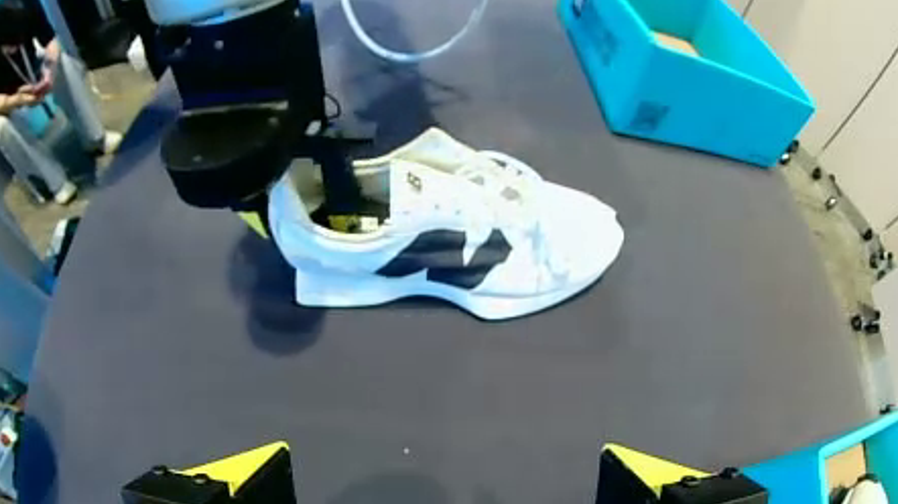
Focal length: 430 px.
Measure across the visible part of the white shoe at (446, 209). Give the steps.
Physical size ~ 13.0 cm
Edges: (439, 302), (452, 136)
Apparent size = sqrt((452 - 439)**2 + (302 - 136)**2) = 167 px
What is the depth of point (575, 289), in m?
0.35
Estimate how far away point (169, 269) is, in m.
0.35
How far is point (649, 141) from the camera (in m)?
0.49
